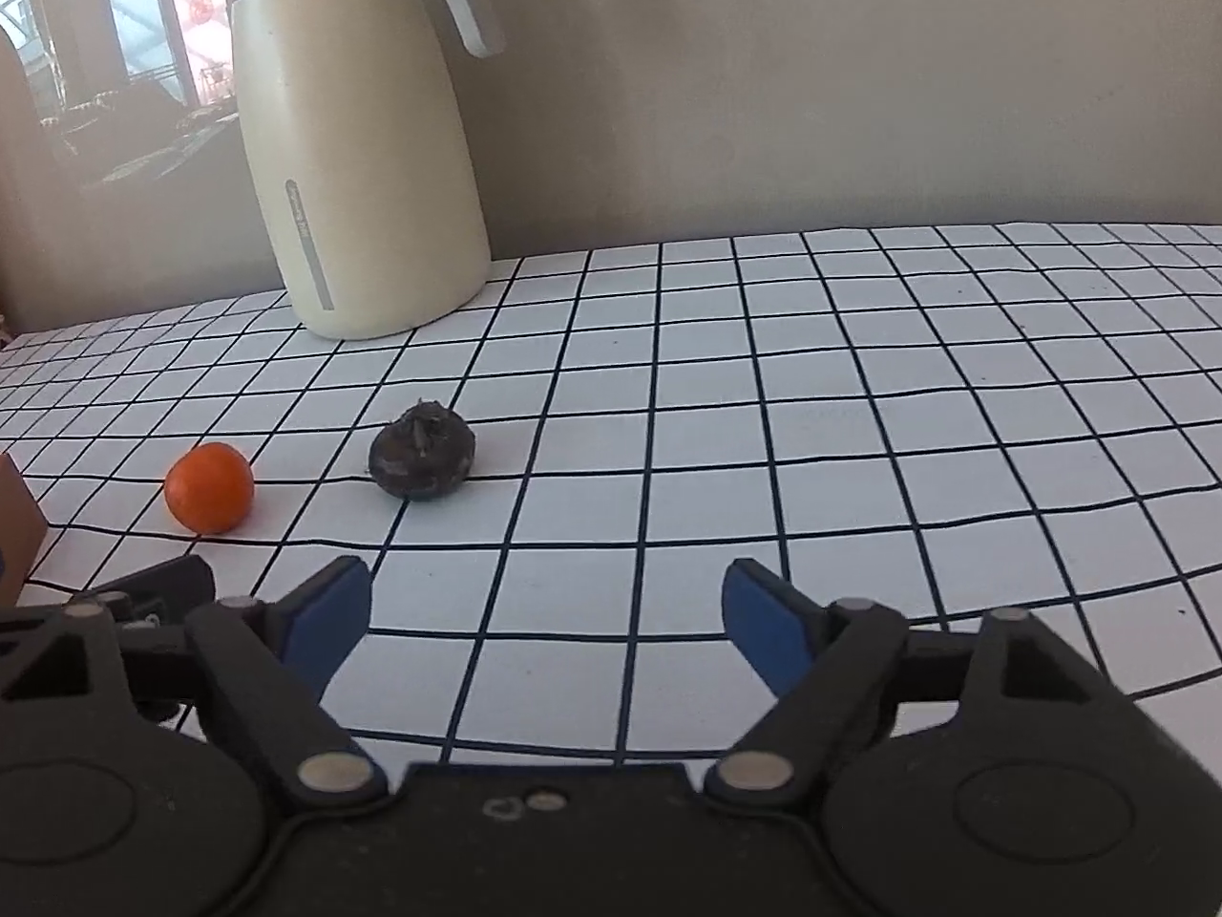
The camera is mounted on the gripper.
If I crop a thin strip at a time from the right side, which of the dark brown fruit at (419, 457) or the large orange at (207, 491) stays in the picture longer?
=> the large orange
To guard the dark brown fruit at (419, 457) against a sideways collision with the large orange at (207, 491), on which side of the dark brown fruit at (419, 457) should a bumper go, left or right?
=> left
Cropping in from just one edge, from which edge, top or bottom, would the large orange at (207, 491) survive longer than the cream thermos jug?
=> top
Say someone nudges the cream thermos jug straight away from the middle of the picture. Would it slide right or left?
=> left
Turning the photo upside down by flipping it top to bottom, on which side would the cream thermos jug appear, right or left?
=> left
